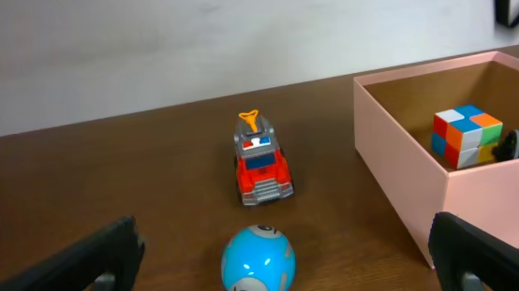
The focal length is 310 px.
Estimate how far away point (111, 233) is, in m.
0.080
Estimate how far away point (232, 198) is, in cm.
36.4
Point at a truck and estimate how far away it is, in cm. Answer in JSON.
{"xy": [260, 165], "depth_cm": 33.5}
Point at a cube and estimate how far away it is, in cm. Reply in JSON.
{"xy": [467, 137], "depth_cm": 32.9}
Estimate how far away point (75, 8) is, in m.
0.521
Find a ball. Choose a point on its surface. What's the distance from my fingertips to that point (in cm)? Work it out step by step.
Where the fingertips would meet: at (285, 231), depth ≈ 9.5 cm
Ball: at (258, 258), depth ≈ 22.6 cm
Forward = object depth - fingertip depth = 22.6 - 9.5 = 13.1 cm
Right of the fingertips ≈ -2.1 cm
Down from the fingertips ≈ 6.7 cm
Straight-line distance = sqrt(forward^2 + right^2 + down^2) = sqrt(13.1^2 + (-2.1)^2 + 6.7^2) = 14.9 cm
